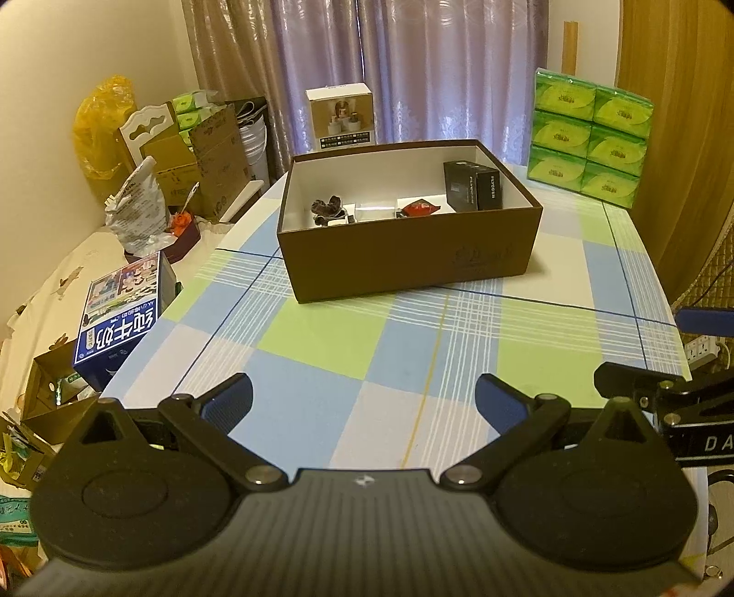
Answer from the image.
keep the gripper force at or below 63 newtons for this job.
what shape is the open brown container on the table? rectangular
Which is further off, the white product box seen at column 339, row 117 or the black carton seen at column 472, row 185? white product box
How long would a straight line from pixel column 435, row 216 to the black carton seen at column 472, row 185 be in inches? 6.3
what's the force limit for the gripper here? 63 newtons
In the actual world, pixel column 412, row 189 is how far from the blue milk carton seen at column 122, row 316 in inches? 24.6
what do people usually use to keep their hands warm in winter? gloves or mittens
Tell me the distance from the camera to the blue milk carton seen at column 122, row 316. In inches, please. 21.8
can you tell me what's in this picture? a black gripper reaches over a table with a checked cloth, with an open brown box and a stack of green packs on it and clutter off to the left.
